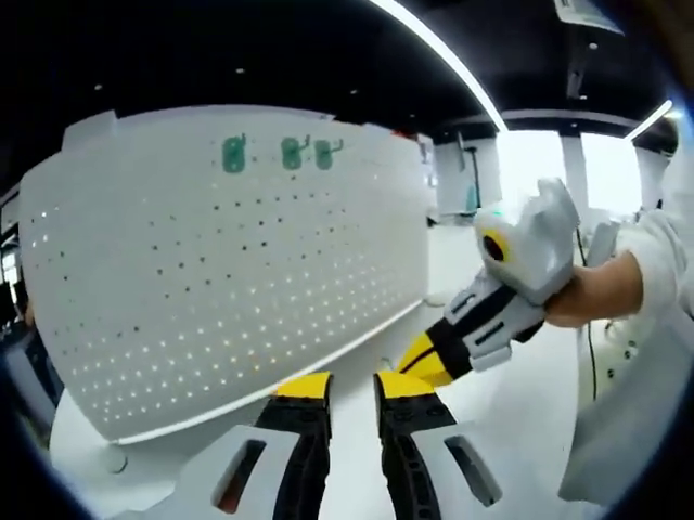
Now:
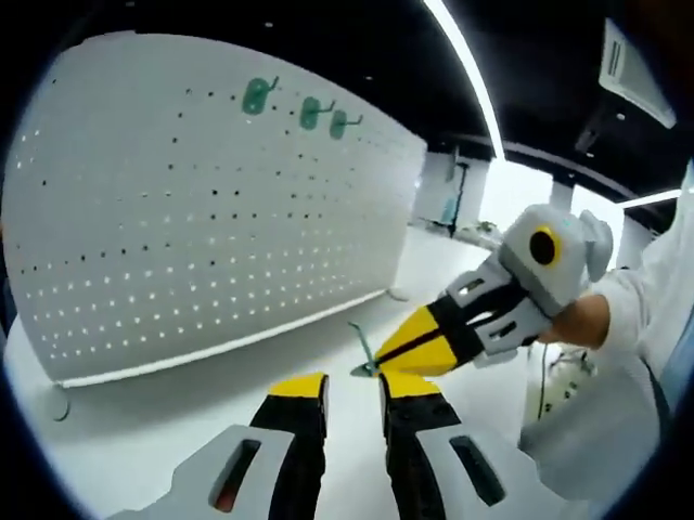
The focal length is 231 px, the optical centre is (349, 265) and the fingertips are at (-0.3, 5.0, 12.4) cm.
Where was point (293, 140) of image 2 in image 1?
[283, 184]
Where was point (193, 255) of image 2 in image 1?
[219, 313]
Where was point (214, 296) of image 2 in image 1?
[248, 346]
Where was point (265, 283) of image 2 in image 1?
[295, 324]
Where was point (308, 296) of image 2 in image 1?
[342, 326]
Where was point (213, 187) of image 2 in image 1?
[220, 250]
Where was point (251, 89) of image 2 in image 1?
[226, 150]
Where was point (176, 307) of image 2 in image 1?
[214, 361]
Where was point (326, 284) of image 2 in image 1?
[358, 310]
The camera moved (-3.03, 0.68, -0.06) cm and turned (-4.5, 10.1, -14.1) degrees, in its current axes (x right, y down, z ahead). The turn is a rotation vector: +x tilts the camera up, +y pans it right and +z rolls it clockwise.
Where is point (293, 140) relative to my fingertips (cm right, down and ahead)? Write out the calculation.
In image 1: (283, 184)
Lens distortion: too large to triangulate
Estimated depth ≈ 24.3 cm
Right of the camera ≈ -6.8 cm
Down from the camera ≈ -15.0 cm
Offset = (right, down, depth) - fingertips = (-6.8, -15.0, 24.3) - (-0.3, 5.0, 12.4) = (-6.5, -20.0, 11.9) cm
Between the fingers? no
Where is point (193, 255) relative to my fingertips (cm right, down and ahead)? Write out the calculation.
In image 1: (219, 313)
Lens distortion: too large to triangulate
Estimated depth ≈ 20.5 cm
Right of the camera ≈ -16.6 cm
Down from the camera ≈ -1.1 cm
Offset = (right, down, depth) - fingertips = (-16.6, -1.1, 20.5) - (-0.3, 5.0, 12.4) = (-16.3, -6.1, 8.1) cm
Between the fingers? no
